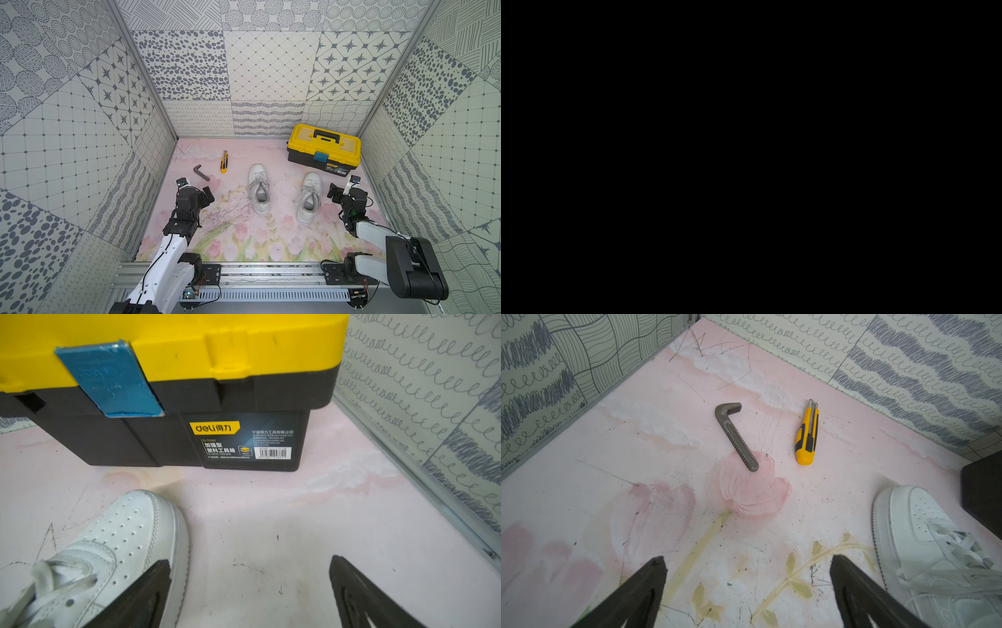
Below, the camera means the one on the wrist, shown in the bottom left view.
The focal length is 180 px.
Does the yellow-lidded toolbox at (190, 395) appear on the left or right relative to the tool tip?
left
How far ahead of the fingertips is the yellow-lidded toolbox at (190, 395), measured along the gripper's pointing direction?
0.093 m
